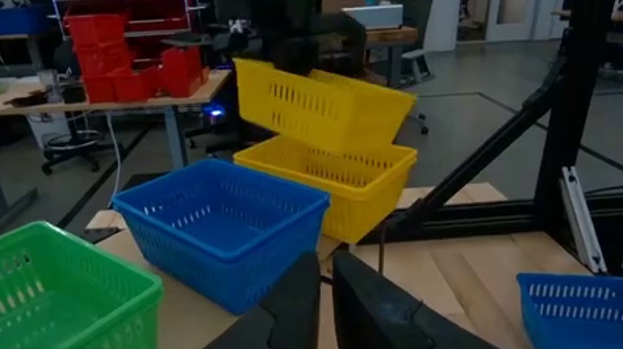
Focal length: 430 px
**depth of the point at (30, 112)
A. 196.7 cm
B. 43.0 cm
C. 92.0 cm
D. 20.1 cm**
A. 196.7 cm

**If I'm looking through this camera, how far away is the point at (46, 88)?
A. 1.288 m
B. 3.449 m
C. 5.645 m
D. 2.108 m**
D. 2.108 m

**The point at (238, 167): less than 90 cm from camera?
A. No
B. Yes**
B. Yes

